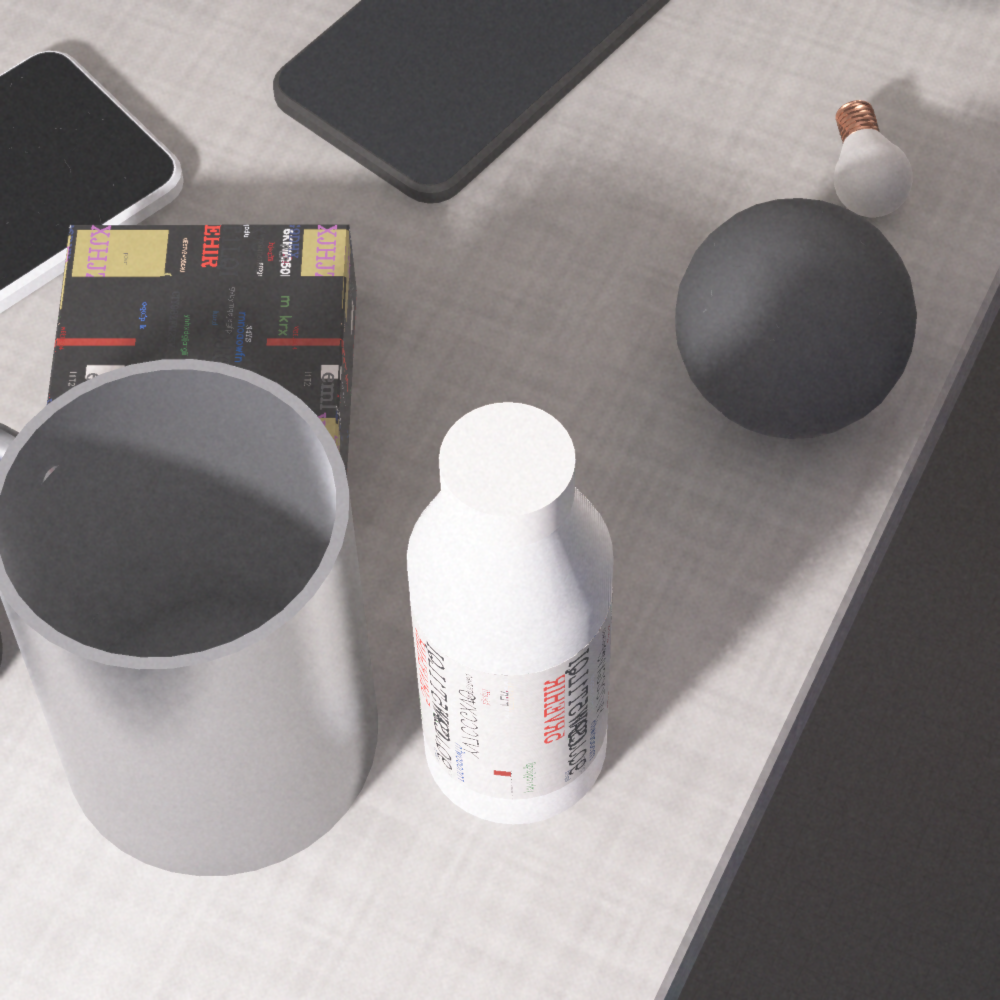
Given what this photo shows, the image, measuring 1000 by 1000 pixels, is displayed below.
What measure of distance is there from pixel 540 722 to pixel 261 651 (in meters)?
0.08

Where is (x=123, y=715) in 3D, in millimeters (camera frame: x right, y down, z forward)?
(-86, 49, 584)

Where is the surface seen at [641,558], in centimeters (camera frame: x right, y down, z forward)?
(3.9, 1.6, 70.6)

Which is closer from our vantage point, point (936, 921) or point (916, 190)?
point (916, 190)

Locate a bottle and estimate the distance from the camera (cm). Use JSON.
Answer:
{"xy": [512, 619], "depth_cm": 57.9}

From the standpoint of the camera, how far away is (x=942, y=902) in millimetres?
1450

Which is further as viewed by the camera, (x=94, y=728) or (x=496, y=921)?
(x=496, y=921)

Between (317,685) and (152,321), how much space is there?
154mm

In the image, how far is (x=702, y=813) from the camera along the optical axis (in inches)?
26.17

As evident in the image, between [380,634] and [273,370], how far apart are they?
0.08 metres

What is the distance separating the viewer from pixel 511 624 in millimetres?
580

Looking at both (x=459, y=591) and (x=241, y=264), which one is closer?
(x=459, y=591)

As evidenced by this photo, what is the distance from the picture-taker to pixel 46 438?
1.981ft

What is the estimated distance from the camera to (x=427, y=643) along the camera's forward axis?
0.60 m

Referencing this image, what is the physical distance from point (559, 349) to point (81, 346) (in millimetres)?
139

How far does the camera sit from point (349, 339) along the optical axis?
0.73 meters

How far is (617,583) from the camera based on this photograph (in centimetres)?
70.2

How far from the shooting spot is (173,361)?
1.994ft
